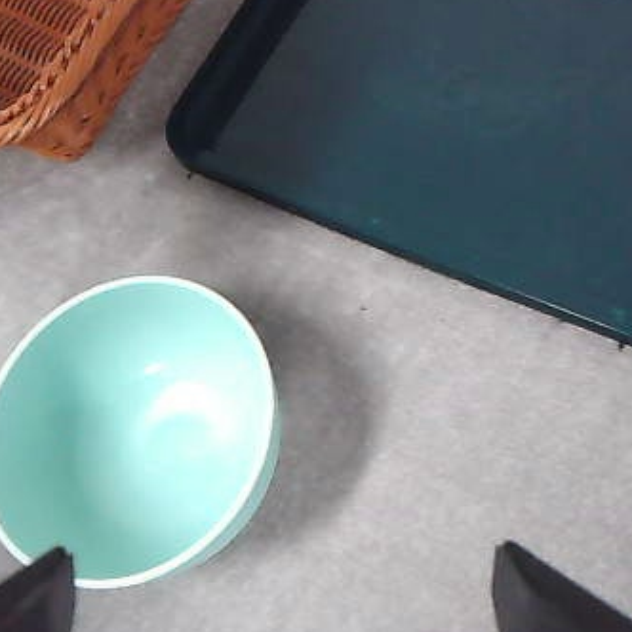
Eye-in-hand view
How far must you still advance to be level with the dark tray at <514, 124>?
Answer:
About 281 millimetres.
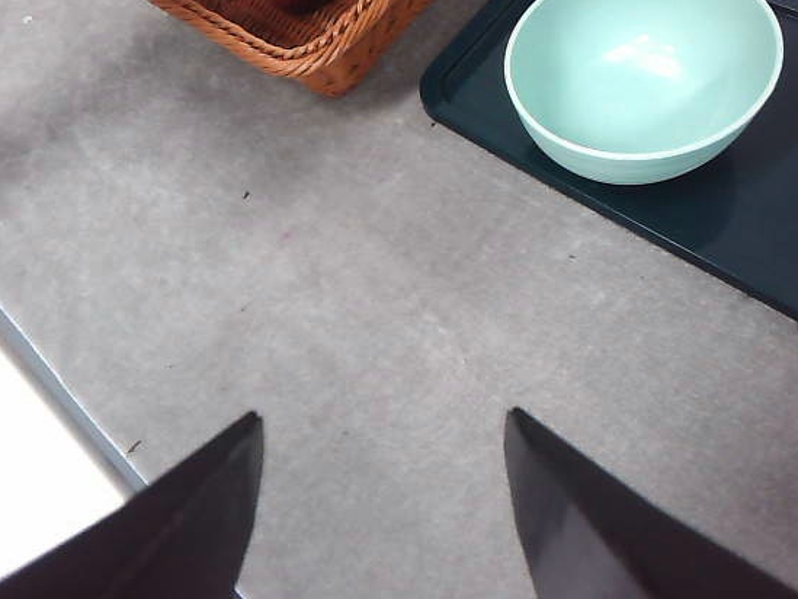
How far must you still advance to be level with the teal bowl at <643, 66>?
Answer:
About 273 millimetres.
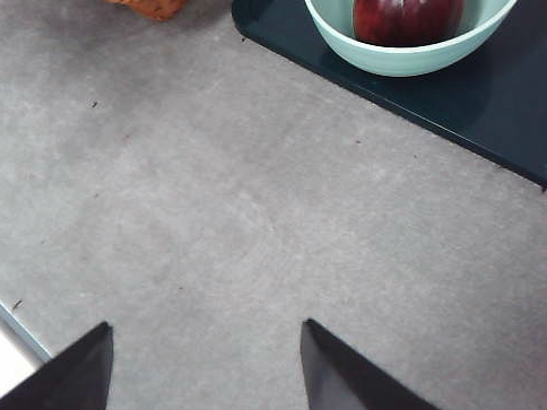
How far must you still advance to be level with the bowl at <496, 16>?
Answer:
About 171 millimetres.
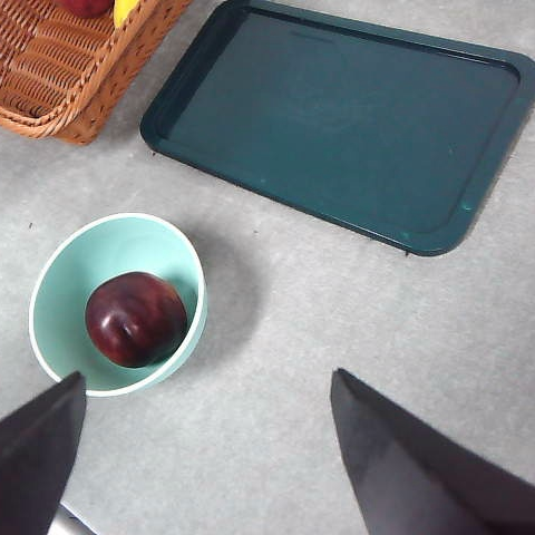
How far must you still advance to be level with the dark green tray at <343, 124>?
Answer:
About 281 millimetres.
